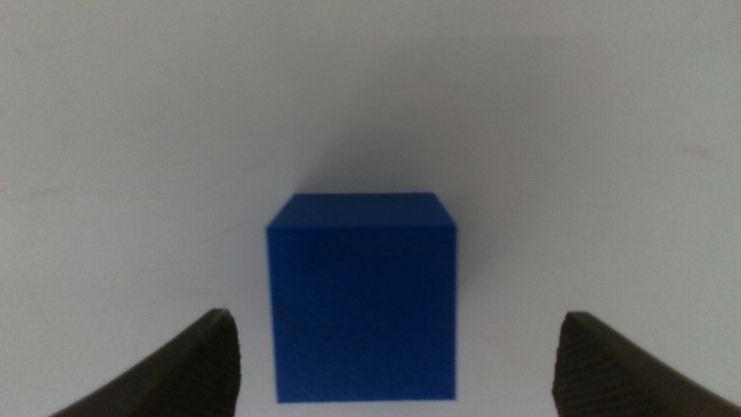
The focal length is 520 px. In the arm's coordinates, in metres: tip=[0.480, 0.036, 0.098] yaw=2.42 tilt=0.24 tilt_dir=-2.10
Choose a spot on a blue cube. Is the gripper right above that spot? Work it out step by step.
Blue cube: at (361, 247)
Going straight down, the gripper lands at: (399, 314)
Gap right in the image ≈ -0.010 m
Gap up in the image ≈ 0.019 m
Image right, in the arm's axes = (cos(yaw), sin(yaw)) = (cos(2.42), sin(2.42)) = (-0.751, 0.661)
Image up, in the arm's axes = (-sin(yaw), cos(yaw)) = (-0.661, -0.751)
Move = gap right × image right + gap up × image up = -0.010 × (-0.751, 0.661) + 0.019 × (-0.661, -0.751) = (-0.005, -0.021) m
Goal = tip + move = (0.480, 0.036) + (-0.005, -0.021) = (0.475, 0.015) m
Distance to move = √((-0.005)² + (-0.021)²) = 0.022 m
Lined up (within 0.02 m)? 0.022 ≥ 0.02, so no
